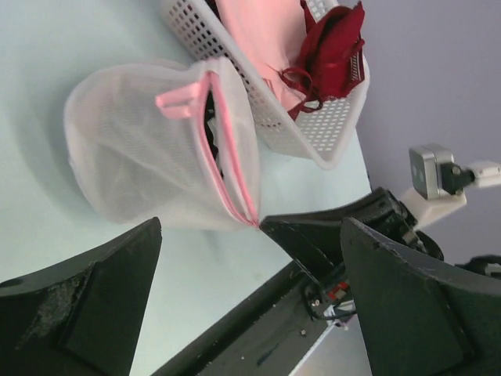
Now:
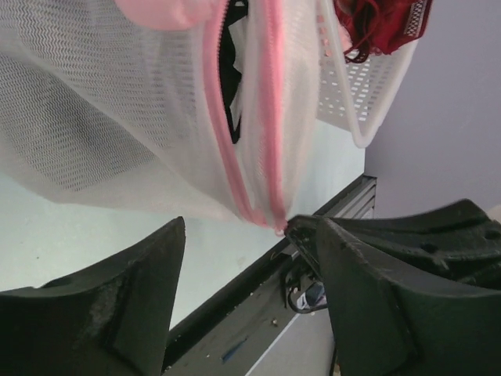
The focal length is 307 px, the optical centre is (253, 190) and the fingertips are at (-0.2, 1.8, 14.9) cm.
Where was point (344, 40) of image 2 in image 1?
[293, 100]
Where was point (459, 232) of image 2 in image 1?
[366, 207]
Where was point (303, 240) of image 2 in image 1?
[270, 230]
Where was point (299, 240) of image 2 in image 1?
[268, 230]
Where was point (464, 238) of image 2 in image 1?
[368, 209]
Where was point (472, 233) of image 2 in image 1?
[372, 205]
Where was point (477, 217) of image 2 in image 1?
[379, 195]
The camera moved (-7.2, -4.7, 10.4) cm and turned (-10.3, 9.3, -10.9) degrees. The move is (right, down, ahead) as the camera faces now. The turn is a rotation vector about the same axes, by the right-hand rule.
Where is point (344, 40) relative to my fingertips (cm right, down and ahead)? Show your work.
Match in image 1: (293, 100)
Lens distortion: small
Without the rotation = (293, 100) rotated by (10.3, -9.3, 10.9) degrees = (267, 43)
Parallax in x = 267 − 344 = -77 px
Pixels from centre = 267 − 253 = 14 px
Depth = (focal length × move right − pixels from centre × move ahead) ÷ parallax = (307 × (-7.2) − 14 × 10.4) ÷ (-77) = (-2210.4 − 145.6) ÷ (-77) = -2356 ÷ (-77) = 30.6 cm
Right of the camera ≈ 9.2 cm
Down from the camera ≈ -15.1 cm
From the fingertips = (right, down, depth) − fingertips = (9.2, -15.1, 30.6) − (-0.2, 1.8, 14.9) = (9.4, -16.9, 15.7) cm
Between the fingers? no
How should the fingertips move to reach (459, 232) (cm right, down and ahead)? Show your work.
Match in image 1: (366, 207)
Lens distortion: small
Without the rotation = (366, 207) rotated by (10.3, -9.3, 10.9) degrees = (313, 168)
Parallax in x = 313 − 459 = -146 px
Pixels from centre = 313 − 253 = 60 px
Depth = (focal length × move right − pixels from centre × move ahead) ÷ parallax = (307 × (-7.2) − 60 × 10.4) ÷ (-146) = (-2210.4 − 624) ÷ (-146) = -2834.4 ÷ (-146) = 19.4 cm
Right of the camera ≈ 13.2 cm
Down from the camera ≈ 2.7 cm
From the fingertips = (right, down, depth) − fingertips = (13.2, 2.7, 19.4) − (-0.2, 1.8, 14.9) = (13.4, 0.9, 4.5) cm
Between the fingers? no
